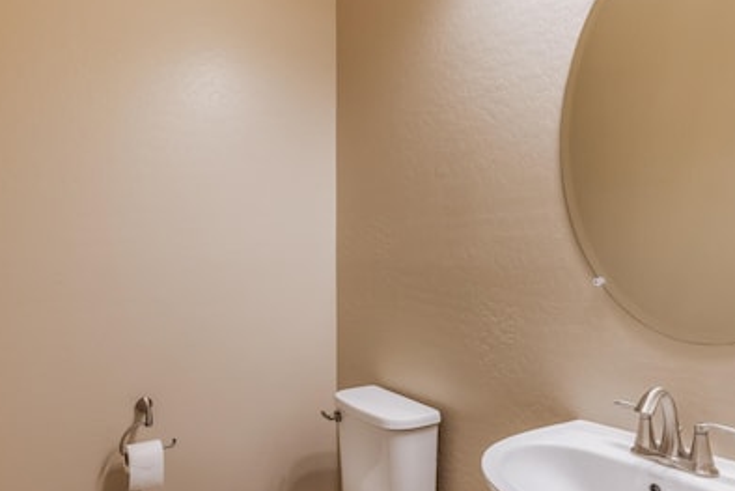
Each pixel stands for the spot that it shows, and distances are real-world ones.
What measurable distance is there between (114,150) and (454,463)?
142 cm

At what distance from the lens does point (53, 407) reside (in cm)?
141

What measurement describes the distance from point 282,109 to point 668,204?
1.26 meters

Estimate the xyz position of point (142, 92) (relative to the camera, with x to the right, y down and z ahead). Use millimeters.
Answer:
(-729, -493, 1593)

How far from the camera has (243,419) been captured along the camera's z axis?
1798 millimetres

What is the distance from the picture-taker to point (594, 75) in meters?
1.32

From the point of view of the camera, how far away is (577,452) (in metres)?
1.17

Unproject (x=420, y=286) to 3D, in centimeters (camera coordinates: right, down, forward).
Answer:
(16, 13, 170)

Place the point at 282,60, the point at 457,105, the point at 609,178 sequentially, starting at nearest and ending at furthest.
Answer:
the point at 609,178 → the point at 457,105 → the point at 282,60

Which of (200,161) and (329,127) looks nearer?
(200,161)

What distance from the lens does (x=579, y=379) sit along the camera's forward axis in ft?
4.30

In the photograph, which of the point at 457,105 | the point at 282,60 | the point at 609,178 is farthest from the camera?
the point at 282,60

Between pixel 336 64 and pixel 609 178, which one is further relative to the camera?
pixel 336 64

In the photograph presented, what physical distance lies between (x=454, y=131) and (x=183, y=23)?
3.15ft

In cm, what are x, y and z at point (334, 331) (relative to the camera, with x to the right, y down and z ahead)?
(-14, 34, 206)

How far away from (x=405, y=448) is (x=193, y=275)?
2.87ft

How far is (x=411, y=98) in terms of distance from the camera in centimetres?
176

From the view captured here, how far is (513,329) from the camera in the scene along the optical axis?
144cm

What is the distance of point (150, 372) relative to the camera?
1.59 meters

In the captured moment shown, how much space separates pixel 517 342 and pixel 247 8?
1.44m

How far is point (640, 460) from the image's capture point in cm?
111

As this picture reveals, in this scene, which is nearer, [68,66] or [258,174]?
[68,66]

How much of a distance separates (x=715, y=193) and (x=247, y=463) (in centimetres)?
157
